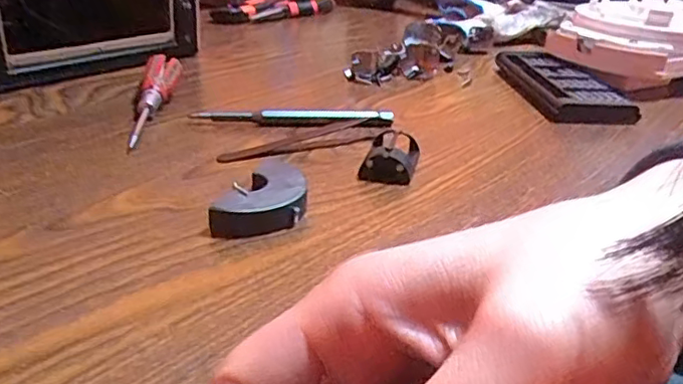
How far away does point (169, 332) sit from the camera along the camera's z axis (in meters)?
0.22

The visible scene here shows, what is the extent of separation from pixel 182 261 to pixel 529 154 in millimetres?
240

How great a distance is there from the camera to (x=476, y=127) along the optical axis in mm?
440

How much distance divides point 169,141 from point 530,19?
47.7 centimetres

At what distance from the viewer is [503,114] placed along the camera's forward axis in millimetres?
467

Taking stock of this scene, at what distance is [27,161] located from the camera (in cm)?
34.2

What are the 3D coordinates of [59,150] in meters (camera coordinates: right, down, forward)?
(-0.168, -0.025, 0.363)

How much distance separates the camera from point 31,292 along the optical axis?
0.778ft

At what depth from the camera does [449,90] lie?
1.704 feet

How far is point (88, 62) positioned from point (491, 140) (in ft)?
1.02

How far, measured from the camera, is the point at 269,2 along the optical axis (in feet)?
2.52

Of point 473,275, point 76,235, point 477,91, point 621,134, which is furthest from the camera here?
point 477,91

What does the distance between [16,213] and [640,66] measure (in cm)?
49.4

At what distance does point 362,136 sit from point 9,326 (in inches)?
9.87

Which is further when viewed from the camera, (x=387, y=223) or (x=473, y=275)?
(x=387, y=223)

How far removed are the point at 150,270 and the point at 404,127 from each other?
22.9 cm

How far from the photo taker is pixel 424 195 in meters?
0.34

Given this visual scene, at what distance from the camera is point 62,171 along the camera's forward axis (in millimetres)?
335

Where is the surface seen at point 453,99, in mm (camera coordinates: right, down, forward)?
(92, -76, 499)

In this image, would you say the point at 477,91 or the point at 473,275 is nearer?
the point at 473,275

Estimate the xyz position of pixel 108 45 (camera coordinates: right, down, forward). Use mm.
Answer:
(-187, -117, 489)

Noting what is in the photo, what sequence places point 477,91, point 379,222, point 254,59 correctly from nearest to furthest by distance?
point 379,222 < point 477,91 < point 254,59

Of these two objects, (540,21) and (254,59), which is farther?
(540,21)
